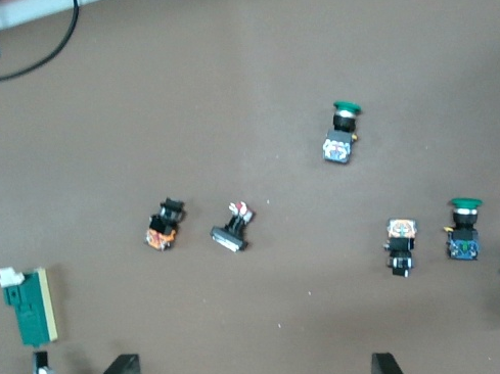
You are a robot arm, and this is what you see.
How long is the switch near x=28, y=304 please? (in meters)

0.124 meters

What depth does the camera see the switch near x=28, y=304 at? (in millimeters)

623 millimeters

